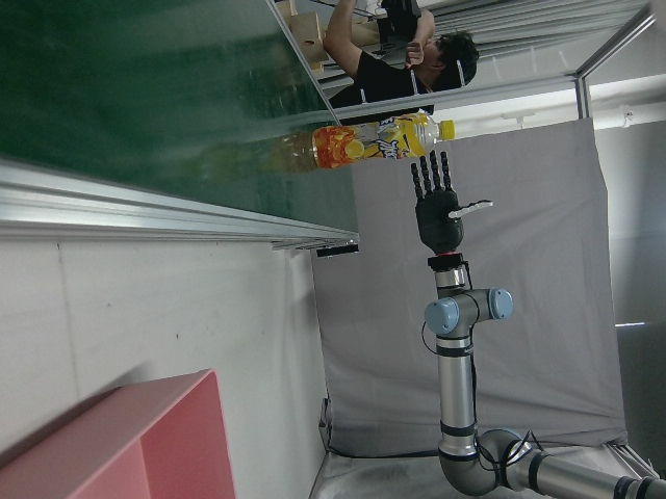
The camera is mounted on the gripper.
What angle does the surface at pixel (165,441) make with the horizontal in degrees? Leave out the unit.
87
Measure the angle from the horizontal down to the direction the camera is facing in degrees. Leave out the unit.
9
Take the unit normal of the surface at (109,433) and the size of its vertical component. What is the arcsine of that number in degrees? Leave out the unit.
4
